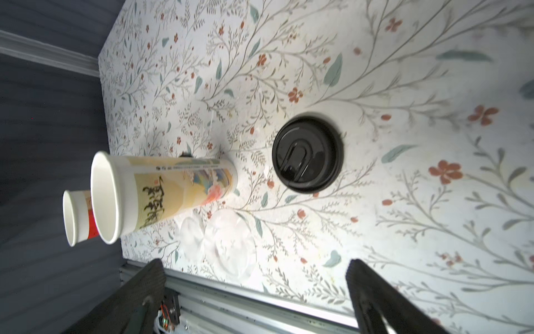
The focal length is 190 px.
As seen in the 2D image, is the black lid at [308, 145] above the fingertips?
yes

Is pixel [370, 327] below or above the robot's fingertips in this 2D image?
below

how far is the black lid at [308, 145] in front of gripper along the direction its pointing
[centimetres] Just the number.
14.1

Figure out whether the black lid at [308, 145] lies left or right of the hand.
right

